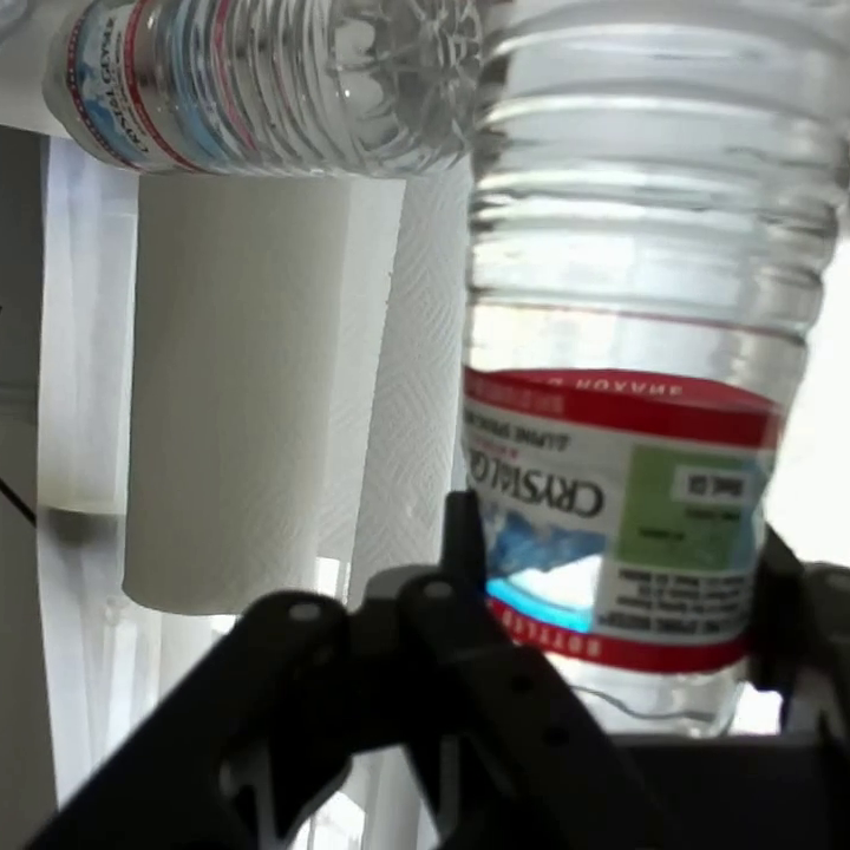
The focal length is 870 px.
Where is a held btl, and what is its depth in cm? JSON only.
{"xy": [643, 283], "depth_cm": 12.2}
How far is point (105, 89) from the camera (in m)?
0.279
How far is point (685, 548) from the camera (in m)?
0.127
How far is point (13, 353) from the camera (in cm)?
188.9
